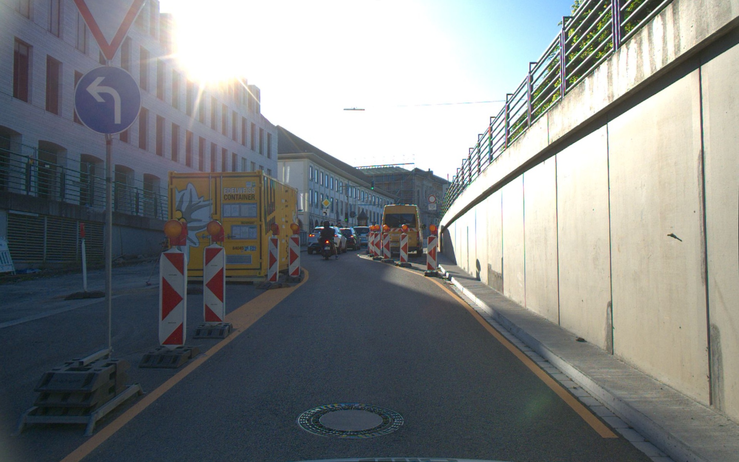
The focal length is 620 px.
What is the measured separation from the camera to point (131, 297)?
42.8ft

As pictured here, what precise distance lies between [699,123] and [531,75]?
5841 mm

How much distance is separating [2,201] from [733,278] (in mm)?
18894

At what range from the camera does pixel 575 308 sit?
8254mm

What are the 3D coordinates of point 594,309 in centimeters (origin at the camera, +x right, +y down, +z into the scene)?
(267, 96, 757)

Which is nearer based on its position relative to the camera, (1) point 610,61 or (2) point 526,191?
(1) point 610,61

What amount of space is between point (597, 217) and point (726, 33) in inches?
121

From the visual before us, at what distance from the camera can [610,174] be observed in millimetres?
7032

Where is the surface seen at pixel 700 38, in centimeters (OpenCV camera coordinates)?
(256, -142, 490)

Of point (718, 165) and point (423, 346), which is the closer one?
point (718, 165)

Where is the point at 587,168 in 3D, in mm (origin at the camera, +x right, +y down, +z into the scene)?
(2658, -707, 7778)

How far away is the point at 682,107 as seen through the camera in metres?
5.38

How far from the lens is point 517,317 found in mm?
9816

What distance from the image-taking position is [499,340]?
335 inches

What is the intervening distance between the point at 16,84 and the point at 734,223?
30606mm

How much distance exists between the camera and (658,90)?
19.1ft

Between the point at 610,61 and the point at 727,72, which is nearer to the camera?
the point at 727,72

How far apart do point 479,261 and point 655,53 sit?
1106cm

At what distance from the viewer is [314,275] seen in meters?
19.0

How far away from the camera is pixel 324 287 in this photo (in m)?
15.5

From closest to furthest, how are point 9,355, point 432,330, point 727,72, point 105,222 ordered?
point 727,72 < point 9,355 < point 432,330 < point 105,222

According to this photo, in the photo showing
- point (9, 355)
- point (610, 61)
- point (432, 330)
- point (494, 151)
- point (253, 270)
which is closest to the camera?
point (610, 61)

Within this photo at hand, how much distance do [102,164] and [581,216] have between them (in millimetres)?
32818
